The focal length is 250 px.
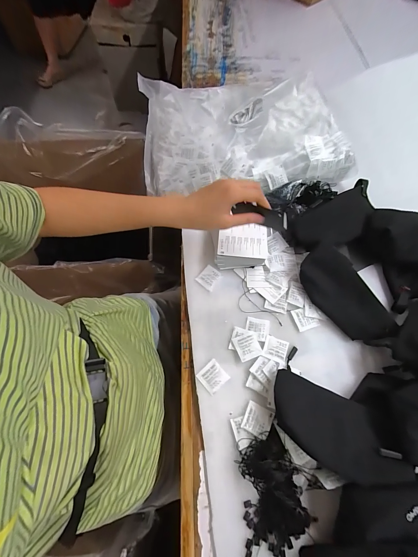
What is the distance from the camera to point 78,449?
278mm

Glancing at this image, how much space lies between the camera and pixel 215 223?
1.204 ft

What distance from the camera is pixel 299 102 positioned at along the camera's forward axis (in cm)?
63.2

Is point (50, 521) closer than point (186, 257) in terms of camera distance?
Yes

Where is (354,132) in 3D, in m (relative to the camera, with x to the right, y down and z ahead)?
(0.479, -0.479, 0.828)

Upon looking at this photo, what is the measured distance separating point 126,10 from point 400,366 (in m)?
2.341

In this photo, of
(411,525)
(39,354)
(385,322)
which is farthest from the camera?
(385,322)

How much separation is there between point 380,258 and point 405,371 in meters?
0.208

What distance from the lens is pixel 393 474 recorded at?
31.1cm

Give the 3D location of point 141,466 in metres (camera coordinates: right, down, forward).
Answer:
(-0.102, 0.283, 0.380)

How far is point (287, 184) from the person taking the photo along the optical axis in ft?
1.725

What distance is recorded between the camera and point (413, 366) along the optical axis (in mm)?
365

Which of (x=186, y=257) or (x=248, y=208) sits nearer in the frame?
(x=248, y=208)

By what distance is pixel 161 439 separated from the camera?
41.7 cm

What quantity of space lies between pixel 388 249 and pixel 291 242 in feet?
0.591

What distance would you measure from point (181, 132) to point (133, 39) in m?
1.787

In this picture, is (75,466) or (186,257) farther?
(186,257)

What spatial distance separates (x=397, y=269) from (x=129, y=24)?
2.211 meters

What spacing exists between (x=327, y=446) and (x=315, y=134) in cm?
59.8

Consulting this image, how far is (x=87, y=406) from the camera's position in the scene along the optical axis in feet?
0.968

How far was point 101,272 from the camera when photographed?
686mm

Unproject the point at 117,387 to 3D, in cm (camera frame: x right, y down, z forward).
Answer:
(-12.1, 14.4, 33.5)

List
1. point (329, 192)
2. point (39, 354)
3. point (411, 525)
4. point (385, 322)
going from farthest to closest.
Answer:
1. point (329, 192)
2. point (385, 322)
3. point (411, 525)
4. point (39, 354)
